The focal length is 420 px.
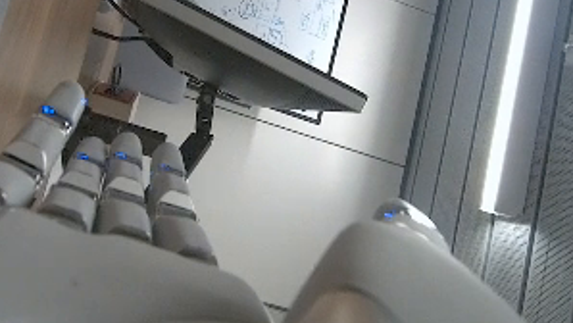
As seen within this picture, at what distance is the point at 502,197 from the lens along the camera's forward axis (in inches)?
72.52

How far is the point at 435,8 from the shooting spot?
2700 mm

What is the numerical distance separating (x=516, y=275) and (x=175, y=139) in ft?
5.130

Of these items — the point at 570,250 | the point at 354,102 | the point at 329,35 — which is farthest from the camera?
the point at 329,35

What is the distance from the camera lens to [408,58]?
2649 millimetres

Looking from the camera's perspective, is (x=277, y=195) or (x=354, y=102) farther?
(x=277, y=195)

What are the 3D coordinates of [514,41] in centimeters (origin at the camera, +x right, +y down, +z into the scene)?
(89.3, -45.6, 187.5)

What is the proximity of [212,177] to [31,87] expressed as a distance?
1.977 m

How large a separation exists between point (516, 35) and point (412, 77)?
2.654 feet

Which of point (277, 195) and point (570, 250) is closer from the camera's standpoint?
point (570, 250)

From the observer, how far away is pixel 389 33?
8.570 ft

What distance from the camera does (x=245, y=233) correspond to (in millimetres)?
2347

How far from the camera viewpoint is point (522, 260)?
5.973 ft

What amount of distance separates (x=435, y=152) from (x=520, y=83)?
64.9 cm

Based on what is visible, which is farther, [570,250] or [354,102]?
[570,250]

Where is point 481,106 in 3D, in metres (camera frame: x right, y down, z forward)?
(0.887, -0.247, 2.177)

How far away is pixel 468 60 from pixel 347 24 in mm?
652

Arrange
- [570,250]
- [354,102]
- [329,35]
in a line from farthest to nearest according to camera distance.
[329,35]
[570,250]
[354,102]

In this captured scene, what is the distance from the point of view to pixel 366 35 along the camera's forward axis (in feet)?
8.418

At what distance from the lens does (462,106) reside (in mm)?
2305

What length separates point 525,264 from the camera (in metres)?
1.803

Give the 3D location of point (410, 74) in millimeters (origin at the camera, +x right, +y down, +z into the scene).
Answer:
(704, -486, 2653)

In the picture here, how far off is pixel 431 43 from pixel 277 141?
3.551 feet
